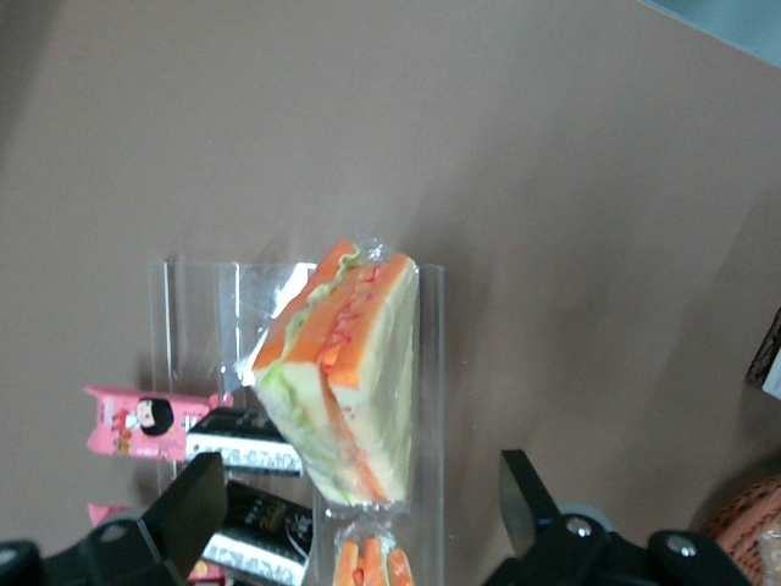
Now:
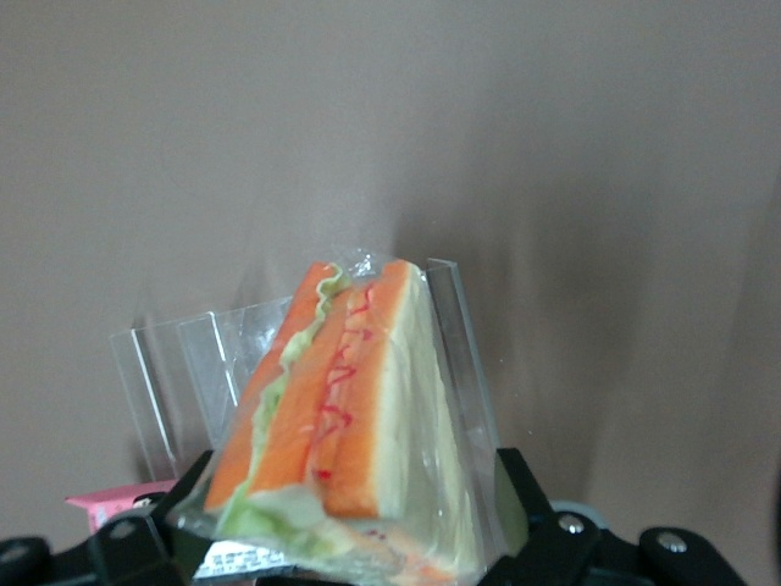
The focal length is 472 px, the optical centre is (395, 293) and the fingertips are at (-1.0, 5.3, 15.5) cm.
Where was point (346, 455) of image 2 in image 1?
[345, 356]
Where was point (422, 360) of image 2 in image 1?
[402, 326]
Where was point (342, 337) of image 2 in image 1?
[351, 295]
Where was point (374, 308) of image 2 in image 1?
[377, 281]
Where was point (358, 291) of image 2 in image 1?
[368, 268]
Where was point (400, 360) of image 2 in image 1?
[388, 317]
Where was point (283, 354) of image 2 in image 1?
[309, 296]
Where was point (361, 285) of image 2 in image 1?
[371, 265]
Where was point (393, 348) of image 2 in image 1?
[385, 307]
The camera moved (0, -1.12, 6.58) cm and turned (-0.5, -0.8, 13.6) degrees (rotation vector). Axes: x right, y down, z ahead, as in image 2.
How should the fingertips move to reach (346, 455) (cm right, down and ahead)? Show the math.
Same point in image 1: (345, 356)
Lens distortion: small
Without the rotation = (345, 356) rotated by (0.5, 0.8, -13.6) degrees = (367, 361)
Parallax in y = 361 - 455 = -94 px
Pixels from centre = 361 - 293 = 68 px
Depth = (focal length * move down - pixels from centre * move ahead) / parallax = (472 * (-1.12) - 68 * 6.58) / (-94) = (-528.64 - 447.44) / (-94) = -976.08 / (-94) = 10.4 cm
Right of the camera = (x - centre x) * depth / focal length = (346 - 395) * 10.4 / 472 = -1.1 cm
Down from the camera = (y - centre y) * depth / focal length = (455 - 293) * 10.4 / 472 = 3.6 cm
Offset = (right, down, depth) - fingertips = (-1.1, 3.6, 10.4) - (-1.0, 5.3, 15.5) = (-0.1, -1.7, -5.1) cm
Would the fingertips close on that exact spot? no
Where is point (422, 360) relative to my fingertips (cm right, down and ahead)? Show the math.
Same point in image 1: (402, 326)
Lens distortion: small
Without the rotation = (402, 326) rotated by (0.5, 0.8, -13.6) degrees = (416, 319)
Parallax in y = 319 - 360 = -41 px
Pixels from centre = 319 - 293 = 26 px
Depth = (focal length * move down - pixels from centre * move ahead) / parallax = (472 * (-1.12) - 26 * 6.58) / (-41) = (-528.64 - 171.08) / (-41) = -699.72 / (-41) = 17.1 cm
Right of the camera = (x - centre x) * depth / focal length = (422 - 395) * 17.1 / 472 = 1.0 cm
Down from the camera = (y - centre y) * depth / focal length = (360 - 293) * 17.1 / 472 = 2.4 cm
Offset = (right, down, depth) - fingertips = (1.0, 2.4, 17.1) - (-1.0, 5.3, 15.5) = (2.0, -2.9, 1.6) cm
Would the fingertips close on that exact spot? no
